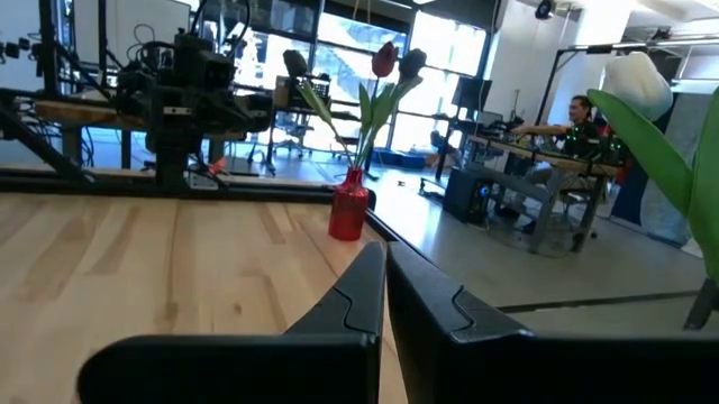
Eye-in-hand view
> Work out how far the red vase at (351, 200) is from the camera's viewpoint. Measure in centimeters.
About 62.1 cm
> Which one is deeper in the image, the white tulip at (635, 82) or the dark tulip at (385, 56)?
The dark tulip
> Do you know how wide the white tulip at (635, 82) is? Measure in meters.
About 0.041 m
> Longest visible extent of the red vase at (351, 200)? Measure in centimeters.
About 12.6 cm
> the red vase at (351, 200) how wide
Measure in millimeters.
About 60 mm
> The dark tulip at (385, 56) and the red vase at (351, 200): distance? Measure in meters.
About 0.237 m
